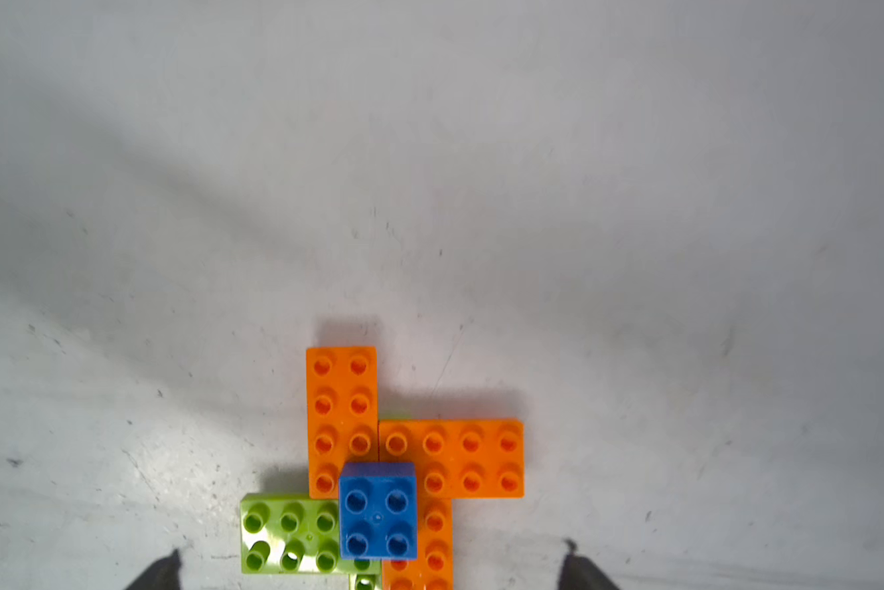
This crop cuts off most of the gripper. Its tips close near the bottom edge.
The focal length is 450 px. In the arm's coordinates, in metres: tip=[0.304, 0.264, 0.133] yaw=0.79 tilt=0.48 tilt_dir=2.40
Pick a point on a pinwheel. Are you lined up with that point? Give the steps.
Pinwheel: at (397, 525)
Spot straight below the gripper: (385, 467)
Gap right in the image ≈ 0.005 m
Gap up in the image ≈ -0.021 m
Image right, in the arm's axes = (cos(yaw), sin(yaw)) = (cos(0.79), sin(0.79)) = (0.704, 0.710)
Image up, in the arm's axes = (-sin(yaw), cos(yaw)) = (-0.710, 0.704)
Move = gap right × image right + gap up × image up = 0.005 × (0.704, 0.710) + (-0.021) × (-0.710, 0.704) = (0.018, -0.011) m
New position = tip + move = (0.304, 0.264) + (0.018, -0.011) = (0.322, 0.253) m
Distance to move = √(0.018² + (-0.011)²) = 0.021 m
Lined up (within 0.02 m)? 0.021 ≥ 0.02, so no
